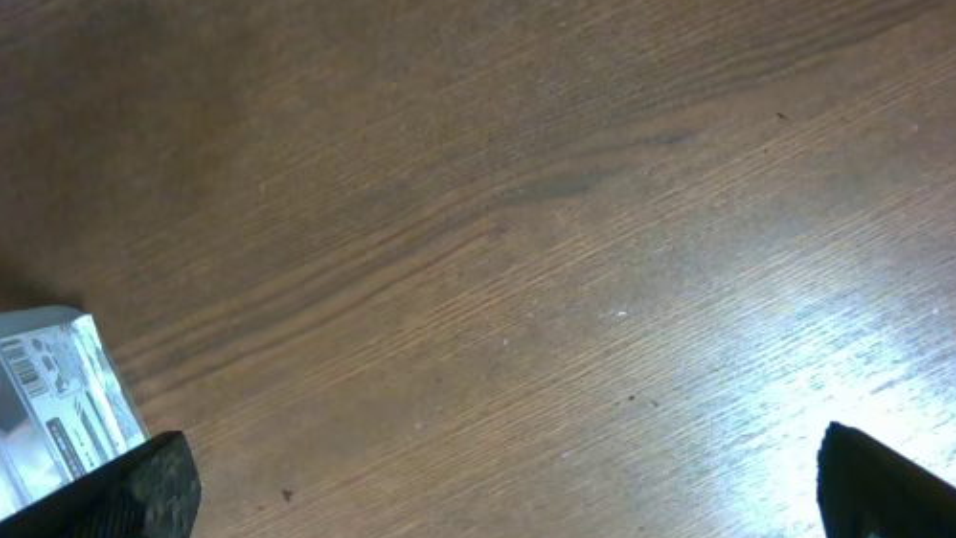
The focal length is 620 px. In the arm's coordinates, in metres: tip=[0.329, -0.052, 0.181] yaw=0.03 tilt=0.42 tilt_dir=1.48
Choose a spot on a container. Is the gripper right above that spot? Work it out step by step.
Container: pixel (18, 378)
Spot straight below the gripper: (463, 311)
Gap right in the image ≈ -0.154 m
Gap up in the image ≈ -0.014 m
Image right, in the arm's axes = (cos(yaw), sin(yaw)) = (cos(0.03), sin(0.03)) = (1.000, 0.030)
Image up, in the arm's axes = (-sin(yaw), cos(yaw)) = (-0.030, 1.000)
Move = gap right × image right + gap up × image up = -0.154 × (1.000, 0.030) + (-0.014) × (-0.030, 1.000) = (-0.154, -0.019) m
Target = tip + move = (0.329, -0.052) + (-0.154, -0.019) = (0.175, -0.071) m
Distance to move = √((-0.154)² + (-0.019)²) = 0.155 m
Lined up (within 0.02 m)? 0.155 ≥ 0.02, so no
